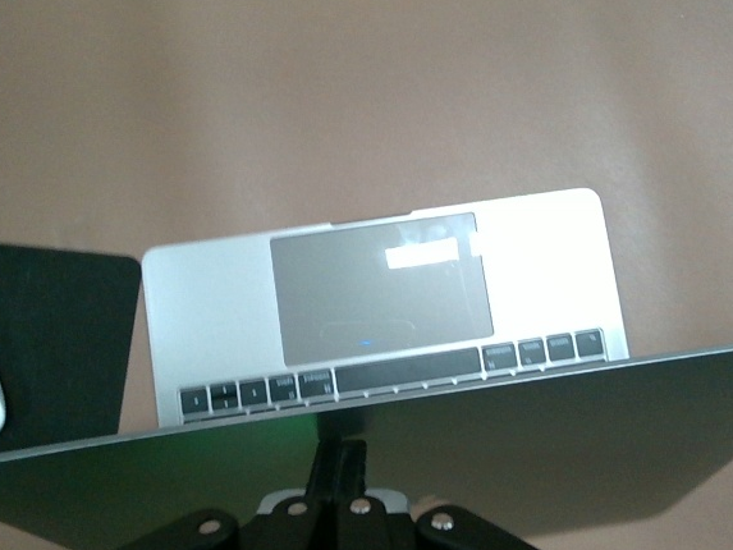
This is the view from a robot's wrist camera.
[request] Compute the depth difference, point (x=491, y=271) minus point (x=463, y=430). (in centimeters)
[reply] Roughly 15.0 centimetres
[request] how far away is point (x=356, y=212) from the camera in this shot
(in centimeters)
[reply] Roughly 33.3 centimetres
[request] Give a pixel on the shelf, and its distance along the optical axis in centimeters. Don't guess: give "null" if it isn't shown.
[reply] null
